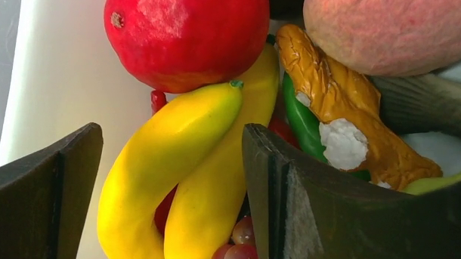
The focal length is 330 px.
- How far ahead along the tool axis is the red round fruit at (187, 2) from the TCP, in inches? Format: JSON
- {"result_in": 0.8}
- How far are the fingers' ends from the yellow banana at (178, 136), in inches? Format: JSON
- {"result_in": 0.2}
